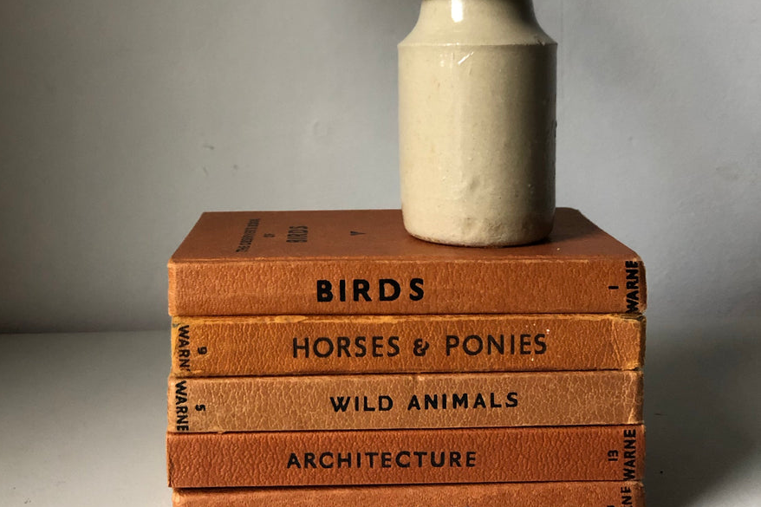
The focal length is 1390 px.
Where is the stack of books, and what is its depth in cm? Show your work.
Position in the image: (400, 385)
Edge pixels: (172, 377), (639, 392)
Apparent size = sqrt((639 - 172)^2 + (392 - 377)^2) = 467 px
Actual size: about 14.4 cm
Depth = focal length * actual size / apparent size = 1390 * 14.4 / 467 = 42.9 cm
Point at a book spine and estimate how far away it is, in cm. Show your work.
Position in the image: (406, 458)
Edge pixels: (171, 462), (641, 451)
Apparent size = sqrt((641 - 171)^2 + (462 - 451)^2) = 470 px
Actual size: about 14.5 cm
Depth = focal length * actual size / apparent size = 1390 * 14.5 / 470 = 42.9 cm
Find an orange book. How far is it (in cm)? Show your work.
Position in the image: (393, 267)
Edge pixels: (172, 263), (642, 275)
Apparent size = sqrt((642 - 172)^2 + (275 - 263)^2) = 470 px
Actual size: about 14.5 cm
Depth = focal length * actual size / apparent size = 1390 * 14.5 / 470 = 42.9 cm
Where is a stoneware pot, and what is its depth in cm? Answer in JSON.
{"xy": [478, 107], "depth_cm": 44.5}
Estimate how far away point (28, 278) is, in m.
0.62
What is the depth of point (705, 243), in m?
0.62
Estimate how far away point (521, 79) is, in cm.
44.6
